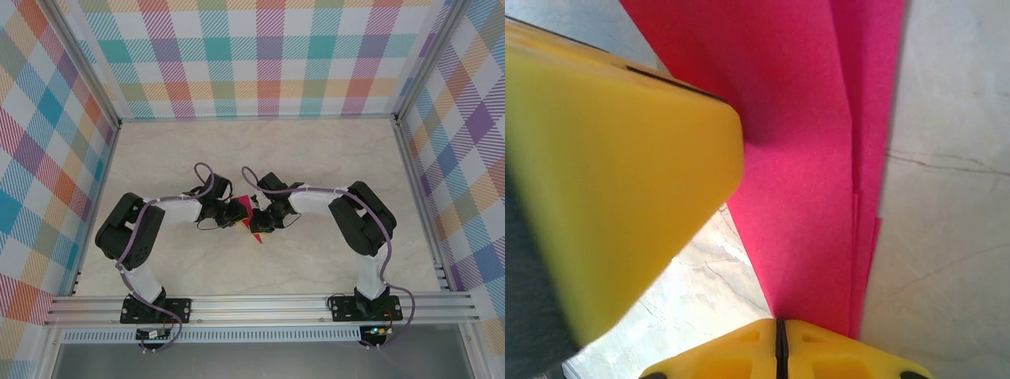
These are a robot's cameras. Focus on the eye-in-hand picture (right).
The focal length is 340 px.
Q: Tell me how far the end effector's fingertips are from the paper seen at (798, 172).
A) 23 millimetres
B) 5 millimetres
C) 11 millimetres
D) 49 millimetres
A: D) 49 millimetres
